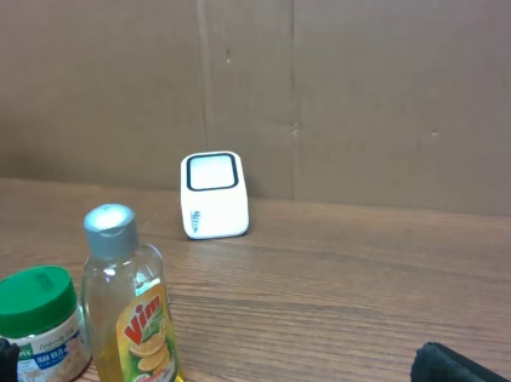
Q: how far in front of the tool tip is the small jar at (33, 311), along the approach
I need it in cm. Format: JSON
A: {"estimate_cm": 16.3}
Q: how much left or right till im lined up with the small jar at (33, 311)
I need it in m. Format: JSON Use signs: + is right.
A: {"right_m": -0.144}
